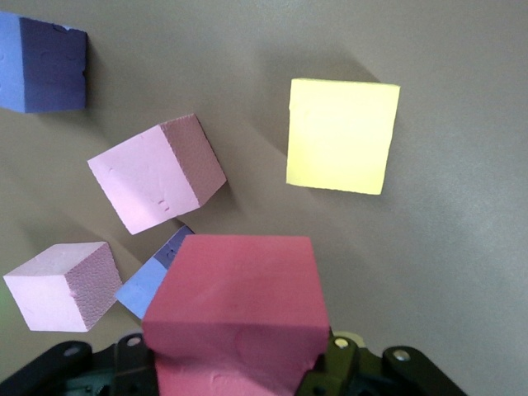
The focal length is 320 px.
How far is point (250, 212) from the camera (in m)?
0.277
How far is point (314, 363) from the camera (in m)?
0.104
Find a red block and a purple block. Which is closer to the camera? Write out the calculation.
Red block: pixel (237, 305), depth ≈ 11.0 cm
Purple block: pixel (43, 54), depth ≈ 21.7 cm
Comparison: 11.0 < 21.7
Closer: red block
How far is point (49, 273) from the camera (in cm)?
27.0
